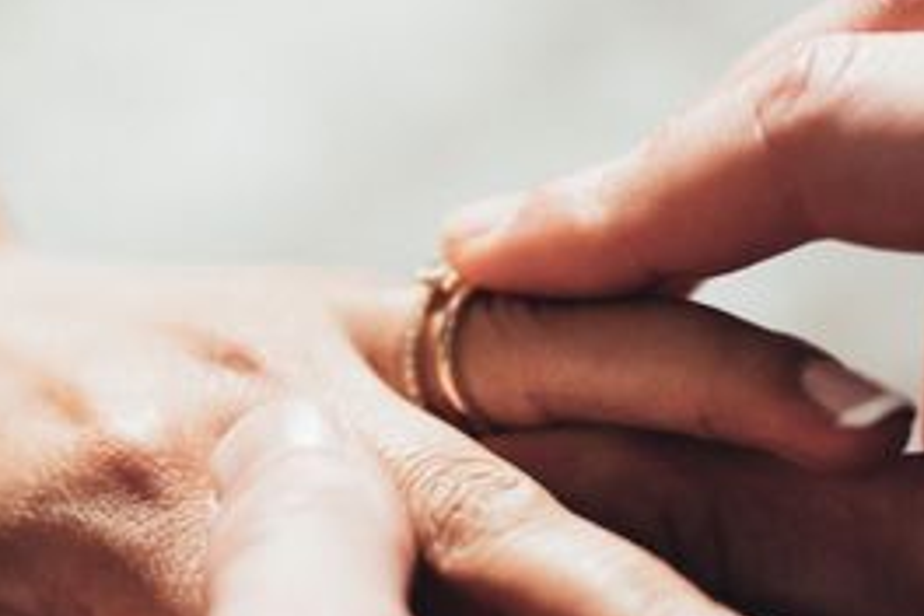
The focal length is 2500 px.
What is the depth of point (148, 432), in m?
0.28
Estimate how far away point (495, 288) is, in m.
0.29
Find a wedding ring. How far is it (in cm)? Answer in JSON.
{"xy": [439, 351], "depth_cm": 29.1}
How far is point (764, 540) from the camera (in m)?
0.29
